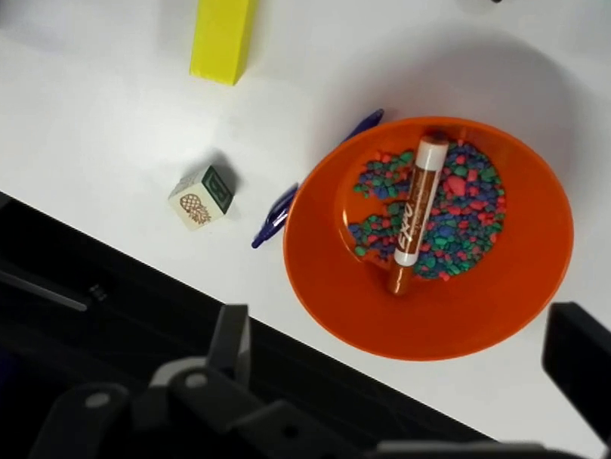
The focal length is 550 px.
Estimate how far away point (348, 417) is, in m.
1.537
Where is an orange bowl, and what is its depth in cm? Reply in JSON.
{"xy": [458, 314], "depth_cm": 39.8}
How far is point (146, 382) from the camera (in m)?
1.546
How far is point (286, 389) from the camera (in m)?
1.505
